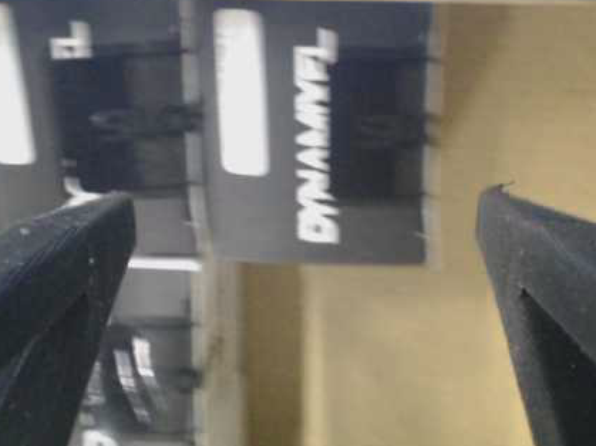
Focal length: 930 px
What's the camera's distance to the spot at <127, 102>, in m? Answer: around 0.196 m
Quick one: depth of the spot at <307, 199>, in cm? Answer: around 19.9 cm
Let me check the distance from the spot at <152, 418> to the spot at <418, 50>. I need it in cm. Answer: around 11.0 cm
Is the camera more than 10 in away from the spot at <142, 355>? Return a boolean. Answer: false
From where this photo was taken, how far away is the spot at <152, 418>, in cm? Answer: around 22.6 cm
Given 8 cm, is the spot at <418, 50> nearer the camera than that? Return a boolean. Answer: false
